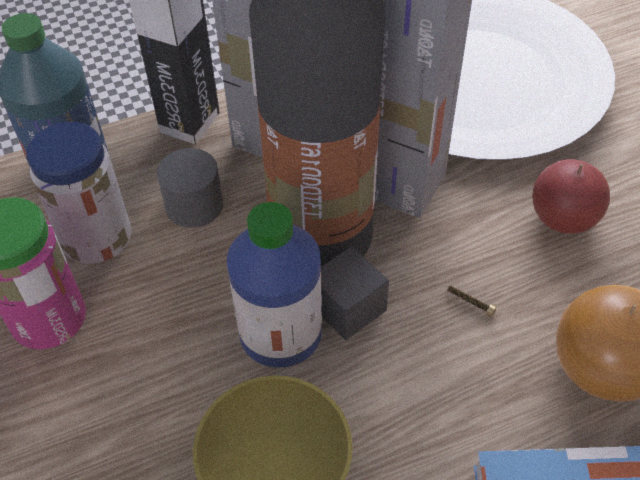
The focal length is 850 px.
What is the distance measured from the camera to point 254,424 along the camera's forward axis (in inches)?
24.21

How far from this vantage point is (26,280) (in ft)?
1.93

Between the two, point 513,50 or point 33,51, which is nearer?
point 33,51

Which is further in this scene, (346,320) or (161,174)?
(161,174)

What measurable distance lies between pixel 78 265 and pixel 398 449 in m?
0.31

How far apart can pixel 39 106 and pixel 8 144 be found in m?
1.17

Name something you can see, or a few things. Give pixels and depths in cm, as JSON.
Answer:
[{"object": "cube", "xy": [352, 293], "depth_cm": 63.8}, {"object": "cylinder", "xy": [190, 187], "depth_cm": 70.0}]

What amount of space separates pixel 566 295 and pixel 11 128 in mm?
1412

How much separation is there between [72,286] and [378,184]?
0.27 meters

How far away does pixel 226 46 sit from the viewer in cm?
69.5

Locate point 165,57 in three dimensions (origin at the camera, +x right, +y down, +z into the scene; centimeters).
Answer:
(-13.2, -15.5, 72.0)

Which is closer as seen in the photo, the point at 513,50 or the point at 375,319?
the point at 375,319

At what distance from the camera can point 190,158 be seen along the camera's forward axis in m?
0.72

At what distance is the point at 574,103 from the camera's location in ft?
2.64

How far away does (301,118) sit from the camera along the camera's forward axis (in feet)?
1.85

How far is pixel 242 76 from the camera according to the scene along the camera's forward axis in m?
0.71

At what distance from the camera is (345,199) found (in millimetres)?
633

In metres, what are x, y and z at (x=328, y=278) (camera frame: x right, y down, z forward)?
(0.007, 0.029, 0.646)
